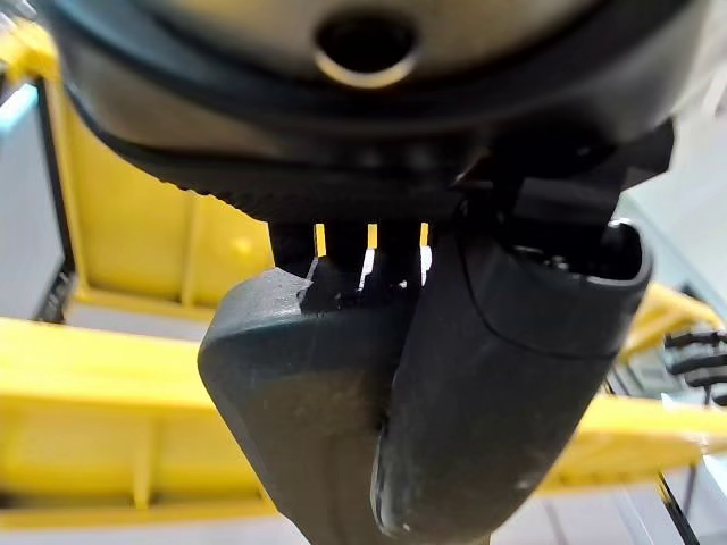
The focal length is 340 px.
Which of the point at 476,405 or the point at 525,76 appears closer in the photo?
the point at 525,76

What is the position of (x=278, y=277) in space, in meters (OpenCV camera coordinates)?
(-0.028, -0.002, 0.094)

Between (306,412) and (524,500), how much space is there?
57mm

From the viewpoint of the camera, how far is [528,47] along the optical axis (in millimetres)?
46

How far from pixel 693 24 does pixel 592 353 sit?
0.160 ft

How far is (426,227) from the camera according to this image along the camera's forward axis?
3.24 inches

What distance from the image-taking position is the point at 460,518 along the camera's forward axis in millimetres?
84

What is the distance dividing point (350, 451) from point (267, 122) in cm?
8.4

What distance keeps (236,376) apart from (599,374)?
0.08m

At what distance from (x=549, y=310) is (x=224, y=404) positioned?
80 mm

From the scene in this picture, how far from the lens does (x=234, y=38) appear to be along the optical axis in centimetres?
4.4

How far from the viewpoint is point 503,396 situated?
0.07 metres

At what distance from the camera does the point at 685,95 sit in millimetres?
52

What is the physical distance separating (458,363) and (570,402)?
2.2 centimetres

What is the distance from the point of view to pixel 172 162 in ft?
0.20

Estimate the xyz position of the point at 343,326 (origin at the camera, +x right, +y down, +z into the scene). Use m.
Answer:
(-0.009, 0.009, 0.080)

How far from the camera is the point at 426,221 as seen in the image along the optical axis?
74 mm

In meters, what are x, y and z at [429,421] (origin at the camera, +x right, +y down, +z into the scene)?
(0.011, 0.030, 0.075)

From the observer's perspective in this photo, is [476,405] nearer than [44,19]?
No

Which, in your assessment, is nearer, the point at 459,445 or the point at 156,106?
the point at 156,106

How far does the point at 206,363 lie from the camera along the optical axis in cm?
8.4
